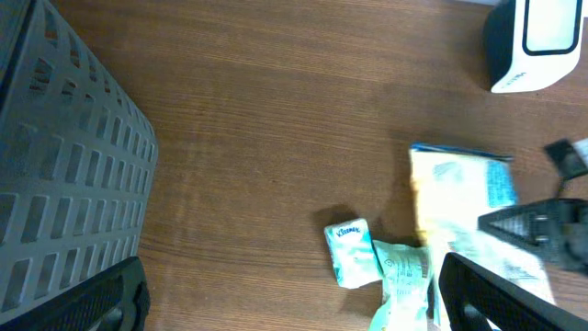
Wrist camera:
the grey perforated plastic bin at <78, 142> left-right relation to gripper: left
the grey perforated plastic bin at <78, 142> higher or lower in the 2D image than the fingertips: higher
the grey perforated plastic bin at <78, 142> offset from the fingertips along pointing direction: 12.1 centimeters
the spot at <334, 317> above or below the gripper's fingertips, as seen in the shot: below
